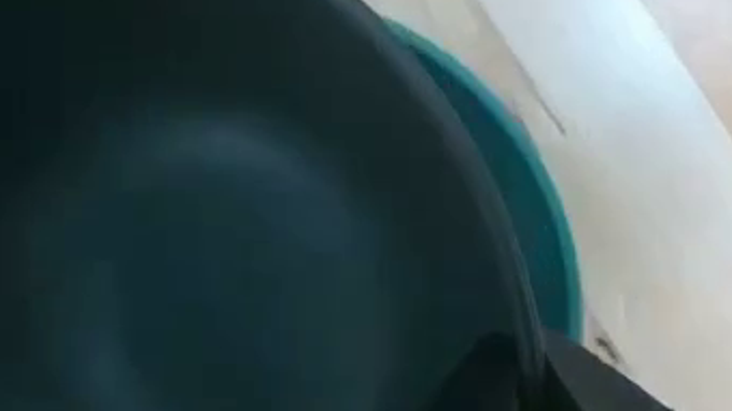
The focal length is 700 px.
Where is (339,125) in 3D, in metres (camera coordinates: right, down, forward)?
(-0.004, -0.014, 0.127)

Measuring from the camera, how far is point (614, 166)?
22.8cm

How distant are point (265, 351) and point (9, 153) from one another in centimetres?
6.3

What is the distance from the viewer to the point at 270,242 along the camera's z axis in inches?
5.57

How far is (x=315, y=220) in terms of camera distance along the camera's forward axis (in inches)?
5.42

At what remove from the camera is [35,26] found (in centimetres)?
12.9

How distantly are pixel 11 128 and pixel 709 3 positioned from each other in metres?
0.200

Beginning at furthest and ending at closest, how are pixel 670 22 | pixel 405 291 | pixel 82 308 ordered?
pixel 670 22
pixel 82 308
pixel 405 291

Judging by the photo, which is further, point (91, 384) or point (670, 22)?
point (670, 22)

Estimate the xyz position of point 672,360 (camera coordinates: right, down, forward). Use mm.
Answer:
(106, 53, 226)

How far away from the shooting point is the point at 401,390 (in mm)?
134

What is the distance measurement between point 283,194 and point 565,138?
0.126 m

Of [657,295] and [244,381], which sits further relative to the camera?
[657,295]

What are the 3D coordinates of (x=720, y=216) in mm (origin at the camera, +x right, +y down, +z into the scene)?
(118, 3, 220)

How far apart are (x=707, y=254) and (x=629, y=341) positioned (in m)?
0.039

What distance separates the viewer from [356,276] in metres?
0.136

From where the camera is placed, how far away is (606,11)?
8.89 inches

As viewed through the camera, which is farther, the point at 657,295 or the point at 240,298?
the point at 657,295

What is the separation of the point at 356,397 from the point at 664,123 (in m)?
0.147

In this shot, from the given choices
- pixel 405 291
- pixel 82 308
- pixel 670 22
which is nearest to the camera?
pixel 405 291

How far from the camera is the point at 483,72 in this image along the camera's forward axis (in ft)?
0.777

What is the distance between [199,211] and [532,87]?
133 millimetres

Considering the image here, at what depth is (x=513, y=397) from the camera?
3.13 inches
